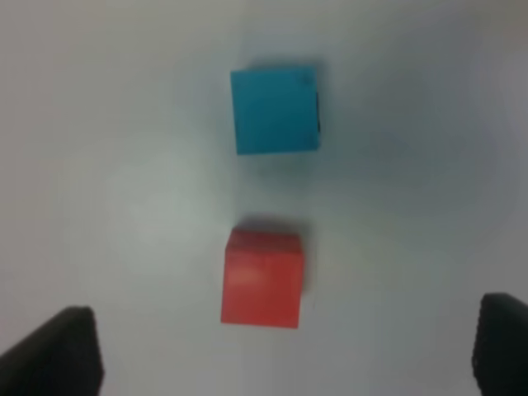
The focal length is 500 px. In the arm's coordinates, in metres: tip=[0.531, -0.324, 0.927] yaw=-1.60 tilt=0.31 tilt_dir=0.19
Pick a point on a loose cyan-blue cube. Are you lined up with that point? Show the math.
Loose cyan-blue cube: at (275, 110)
Spot straight below the gripper: (279, 222)
Gap right in the image ≈ -0.003 m
Gap up in the image ≈ 0.060 m
Image right, in the arm's axes = (cos(yaw), sin(yaw)) = (cos(-1.60), sin(-1.60)) = (-0.029, -1.000)
Image up, in the arm's axes = (-sin(yaw), cos(yaw)) = (1.000, -0.029)
Move = gap right · image right + gap up · image up = -0.003 · (-0.029, -1.000) + 0.060 · (1.000, -0.029) = (0.060, 0.001) m
Goal = tip + move = (0.531, -0.324) + (0.060, 0.001) = (0.591, -0.323) m
Distance to move = √(0.060² + 0.001²) = 0.060 m
Lined up (within 0.02 m)? 0.060 ≥ 0.02, so no
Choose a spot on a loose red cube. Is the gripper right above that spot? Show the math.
Loose red cube: at (261, 279)
Spot straight below the gripper: (279, 222)
Gap right in the image ≈ -0.009 m
Gap up in the image ≈ -0.023 m
Image right, in the arm's axes = (cos(yaw), sin(yaw)) = (cos(-1.60), sin(-1.60)) = (-0.029, -1.000)
Image up, in the arm's axes = (-sin(yaw), cos(yaw)) = (1.000, -0.029)
Move = gap right · image right + gap up · image up = -0.009 · (-0.029, -1.000) + (-0.023) · (1.000, -0.029) = (-0.023, 0.010) m
Goal = tip + move = (0.531, -0.324) + (-0.023, 0.010) = (0.508, -0.314) m
Distance to move = √((-0.023)² + 0.010²) = 0.025 m
Lined up (within 0.02 m)? 0.025 ≥ 0.02, so no
